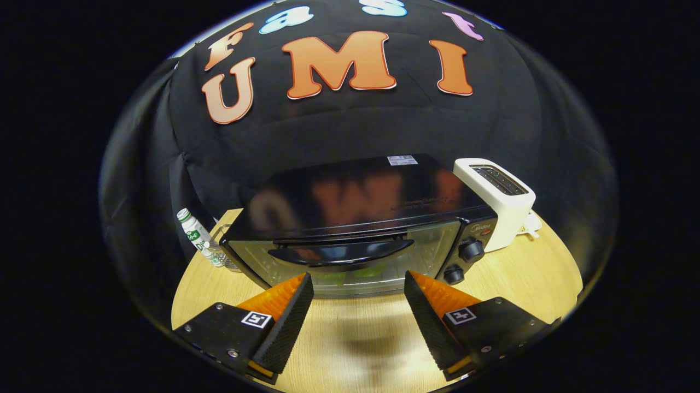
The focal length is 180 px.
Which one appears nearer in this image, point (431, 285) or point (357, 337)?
point (431, 285)

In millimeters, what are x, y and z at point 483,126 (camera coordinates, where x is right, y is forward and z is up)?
(498, 496, 342)

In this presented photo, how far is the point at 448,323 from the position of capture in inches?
2.34

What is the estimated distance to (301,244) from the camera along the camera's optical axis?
154mm

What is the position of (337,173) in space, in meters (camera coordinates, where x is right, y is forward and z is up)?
(-0.027, 0.270, 0.054)

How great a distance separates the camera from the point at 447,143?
1.812ft

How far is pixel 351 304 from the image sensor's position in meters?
0.26

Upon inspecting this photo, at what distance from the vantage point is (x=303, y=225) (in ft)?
0.55

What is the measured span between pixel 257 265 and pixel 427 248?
20.1cm

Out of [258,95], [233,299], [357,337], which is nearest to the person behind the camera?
[357,337]

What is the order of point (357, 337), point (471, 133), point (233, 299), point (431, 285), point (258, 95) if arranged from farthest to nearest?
point (471, 133) → point (258, 95) → point (233, 299) → point (357, 337) → point (431, 285)

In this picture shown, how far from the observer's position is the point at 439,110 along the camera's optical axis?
0.48 meters

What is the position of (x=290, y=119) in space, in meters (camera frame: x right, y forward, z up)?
(-0.213, 0.505, 0.321)

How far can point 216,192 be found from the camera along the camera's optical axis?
0.68 metres

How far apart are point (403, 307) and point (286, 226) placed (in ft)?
0.78

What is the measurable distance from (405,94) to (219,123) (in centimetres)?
70.3

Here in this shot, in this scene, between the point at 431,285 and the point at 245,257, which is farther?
the point at 245,257

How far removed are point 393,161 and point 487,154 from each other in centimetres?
57.6

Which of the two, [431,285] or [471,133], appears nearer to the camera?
[431,285]

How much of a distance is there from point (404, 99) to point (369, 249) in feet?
1.82

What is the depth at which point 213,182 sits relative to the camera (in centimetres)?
64.5

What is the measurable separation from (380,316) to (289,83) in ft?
2.39

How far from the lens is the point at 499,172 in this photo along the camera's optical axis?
295 mm
